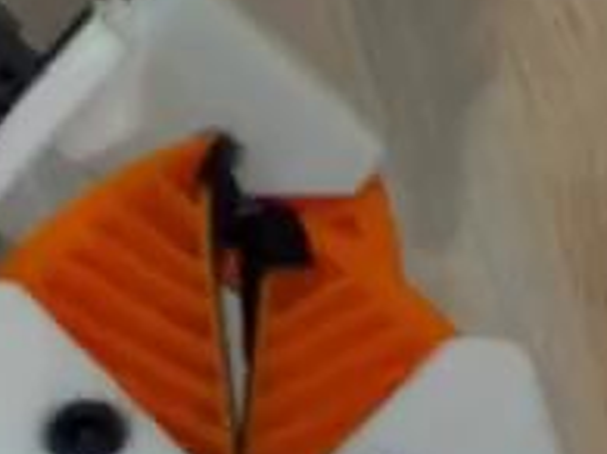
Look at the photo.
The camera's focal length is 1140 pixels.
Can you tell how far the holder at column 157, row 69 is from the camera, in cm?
19.9 cm.
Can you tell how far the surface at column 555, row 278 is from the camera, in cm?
40.8 cm.
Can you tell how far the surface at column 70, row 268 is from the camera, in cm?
16.6 cm.
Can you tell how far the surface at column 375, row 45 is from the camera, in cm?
37.6 cm.
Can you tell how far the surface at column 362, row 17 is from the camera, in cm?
37.2 cm.
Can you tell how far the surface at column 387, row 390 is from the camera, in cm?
16.6 cm.
